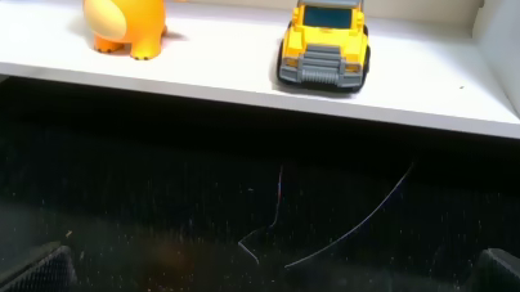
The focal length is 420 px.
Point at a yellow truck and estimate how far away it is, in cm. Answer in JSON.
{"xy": [323, 62], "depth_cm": 26.7}
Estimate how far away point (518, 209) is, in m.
0.335
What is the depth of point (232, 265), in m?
0.286
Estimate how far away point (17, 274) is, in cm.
7.8
